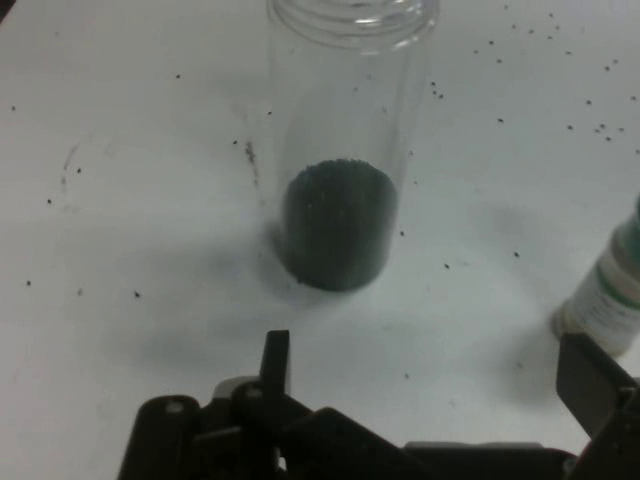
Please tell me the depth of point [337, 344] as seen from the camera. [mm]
321 mm.
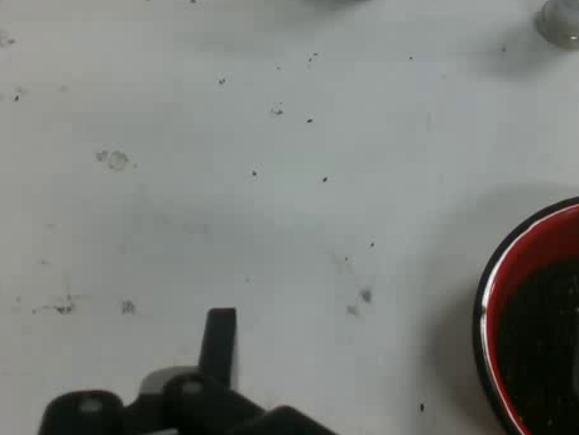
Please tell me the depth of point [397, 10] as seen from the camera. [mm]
509 mm.
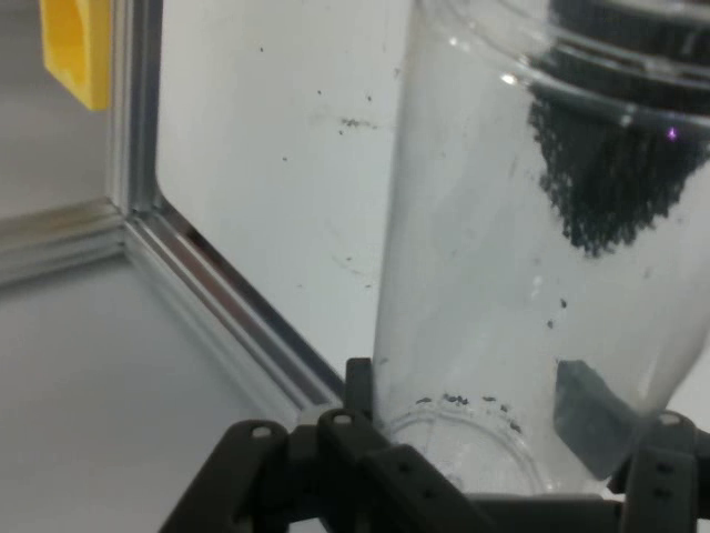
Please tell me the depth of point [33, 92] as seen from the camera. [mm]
1255 mm.
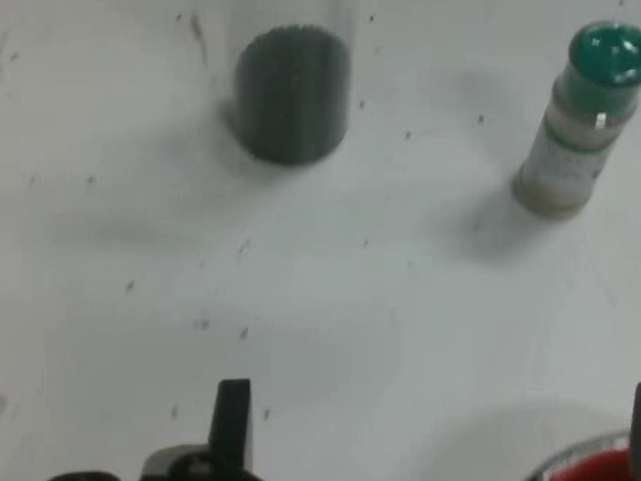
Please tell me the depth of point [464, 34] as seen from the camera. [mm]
523 mm.
